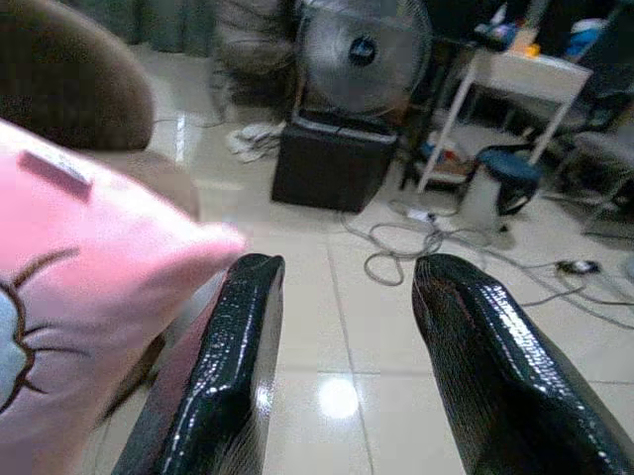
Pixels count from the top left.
Q1. What distance separates the surface at (452, 295) from the camera (centimeters)? No need to be exact.
A1. The range from the camera to the surface at (452, 295) is 8 centimetres.

Q2. I need to know if the surface at (45, 328) is closer than 10 centimetres to the camera. Answer yes or no.
A2. No.

Q3. What's the camera's distance to the surface at (129, 114) (centimeters)? No need to be exact.
A3. The distance between the lens and the surface at (129, 114) is 94 centimetres.

Q4. Tell me if the surface at (147, 95) is beyond 200 centimetres from the camera. Answer yes or no.
A4. No.

